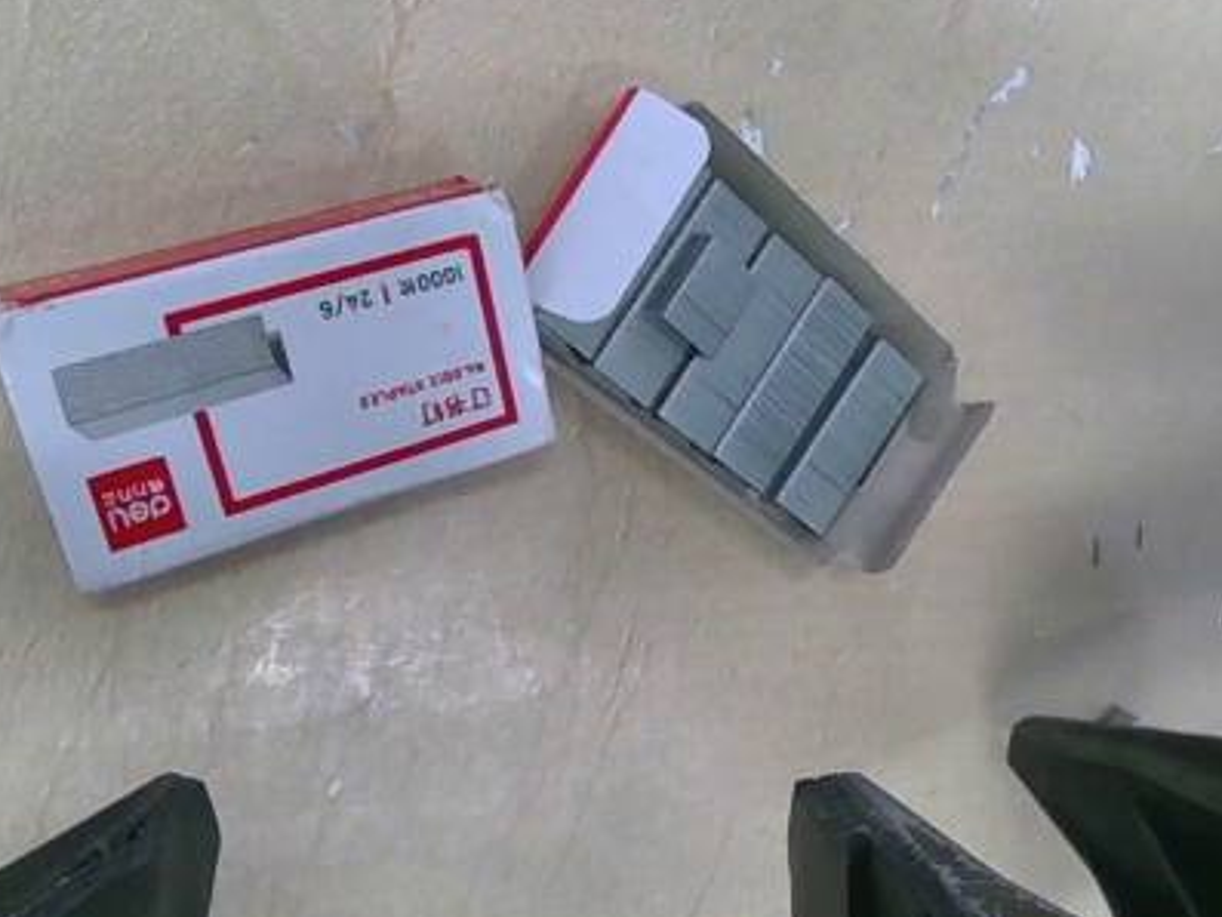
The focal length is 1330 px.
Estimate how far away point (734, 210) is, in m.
0.20
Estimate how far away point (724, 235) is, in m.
0.20
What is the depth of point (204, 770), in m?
0.20
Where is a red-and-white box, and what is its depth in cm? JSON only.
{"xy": [272, 370], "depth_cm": 17.0}
